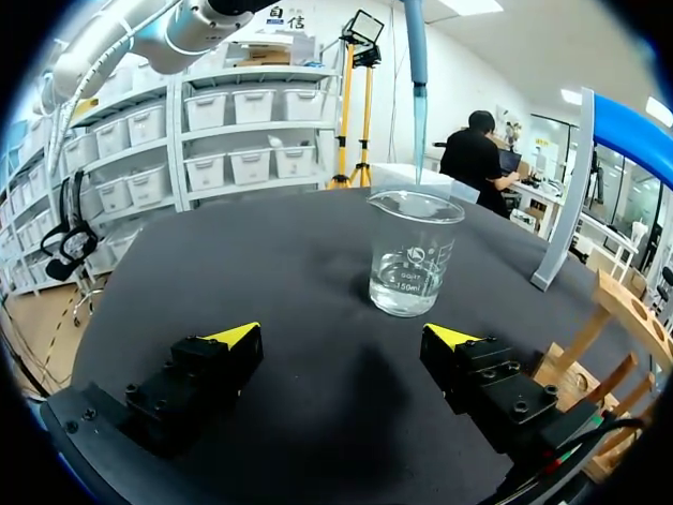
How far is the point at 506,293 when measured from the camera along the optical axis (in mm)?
183

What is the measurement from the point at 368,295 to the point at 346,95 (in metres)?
1.54

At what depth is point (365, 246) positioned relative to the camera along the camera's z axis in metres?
0.26

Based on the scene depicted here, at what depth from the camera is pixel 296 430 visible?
0.09m

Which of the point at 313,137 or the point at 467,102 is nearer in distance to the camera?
the point at 313,137

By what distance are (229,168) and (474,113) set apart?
1813 mm

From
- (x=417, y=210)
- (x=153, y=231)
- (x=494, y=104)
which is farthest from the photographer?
(x=494, y=104)

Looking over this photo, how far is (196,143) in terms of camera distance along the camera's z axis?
1398 mm

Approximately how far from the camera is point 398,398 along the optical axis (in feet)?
0.35

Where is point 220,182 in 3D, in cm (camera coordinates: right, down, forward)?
(-80.3, -47.3, 135.9)

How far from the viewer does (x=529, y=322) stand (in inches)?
5.67

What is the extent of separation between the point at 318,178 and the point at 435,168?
4.107 ft

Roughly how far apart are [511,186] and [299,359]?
6.127 ft

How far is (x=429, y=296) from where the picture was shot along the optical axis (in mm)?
155

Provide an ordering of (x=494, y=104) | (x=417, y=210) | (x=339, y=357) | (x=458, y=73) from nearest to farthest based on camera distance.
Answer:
(x=339, y=357) → (x=417, y=210) → (x=458, y=73) → (x=494, y=104)

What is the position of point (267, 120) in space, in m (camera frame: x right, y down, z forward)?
(-0.472, -0.882, 1.288)

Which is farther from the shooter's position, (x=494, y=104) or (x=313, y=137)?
(x=494, y=104)

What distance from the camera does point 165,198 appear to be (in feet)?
3.94

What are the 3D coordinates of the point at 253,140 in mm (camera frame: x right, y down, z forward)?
(-683, -902, 1597)

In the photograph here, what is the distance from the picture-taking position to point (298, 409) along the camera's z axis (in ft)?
0.33

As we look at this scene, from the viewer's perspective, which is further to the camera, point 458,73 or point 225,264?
point 458,73

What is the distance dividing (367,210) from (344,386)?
0.963 feet

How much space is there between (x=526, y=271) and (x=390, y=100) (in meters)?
2.44
